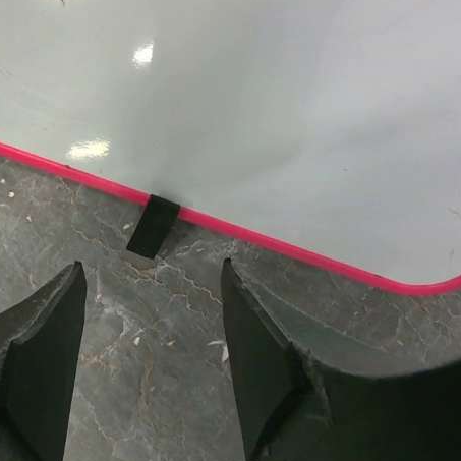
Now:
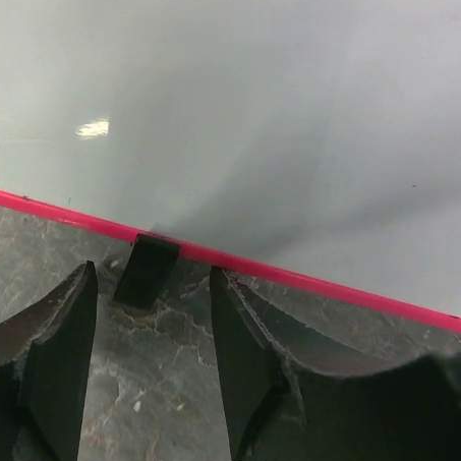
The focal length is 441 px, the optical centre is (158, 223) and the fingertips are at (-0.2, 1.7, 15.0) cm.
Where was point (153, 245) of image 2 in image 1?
[157, 211]
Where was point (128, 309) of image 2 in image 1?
[135, 262]
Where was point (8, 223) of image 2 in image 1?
[46, 190]
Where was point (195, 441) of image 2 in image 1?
[181, 371]
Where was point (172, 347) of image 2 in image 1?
[167, 295]
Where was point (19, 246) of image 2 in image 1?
[53, 208]
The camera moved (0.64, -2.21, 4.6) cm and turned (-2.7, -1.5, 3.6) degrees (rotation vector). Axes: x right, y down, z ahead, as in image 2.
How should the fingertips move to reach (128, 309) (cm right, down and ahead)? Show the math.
In image 1: (135, 262)
Lens distortion: small
With the camera's turn undone = (135, 262) rotated by (2.7, 1.5, -3.6) degrees = (148, 242)
Parallax in y = 242 - 309 = -67 px
Pixels from centre = 242 - 223 = 19 px
Depth = (focal length * move down - pixels from centre * move ahead) / parallax = (441 * (-2.21) - 19 * 4.6) / (-67) = (-974.61 - 87.4) / (-67) = -1062.01 / (-67) = 15.9 cm
Right of the camera = (x - centre x) * depth / focal length = (128 - 158) * 15.9 / 441 = -1.1 cm
Down from the camera = (y - centre y) * depth / focal length = (309 - 223) * 15.9 / 441 = 3.1 cm
From the fingertips = (right, down, depth) - fingertips = (-1.1, 3.1, 15.9) - (-0.2, 1.7, 15.0) = (-0.9, 1.4, 0.9) cm
Would the fingertips close on that exact spot? maybe
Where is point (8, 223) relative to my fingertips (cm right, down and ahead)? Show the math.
In image 1: (46, 190)
Lens distortion: small
With the camera's turn undone = (46, 190) rotated by (2.7, 1.5, -3.6) degrees = (55, 176)
Parallax in x = 55 - 8 = 47 px
Pixels from centre = 55 - 158 = -103 px
Depth = (focal length * move right - pixels from centre * move ahead) / parallax = (441 * 0.64 - (-103) * 4.6) / 47 = (282.24 - (-473.8)) / 47 = 756.04 / 47 = 16.1 cm
Right of the camera = (x - centre x) * depth / focal length = (8 - 158) * 16.1 / 441 = -5.5 cm
Down from the camera = (y - centre y) * depth / focal length = (223 - 223) * 16.1 / 441 = 0.0 cm
From the fingertips = (right, down, depth) - fingertips = (-5.5, 0.0, 16.1) - (-0.2, 1.7, 15.0) = (-5.3, -1.7, 1.1) cm
Would the fingertips close on that exact spot? no
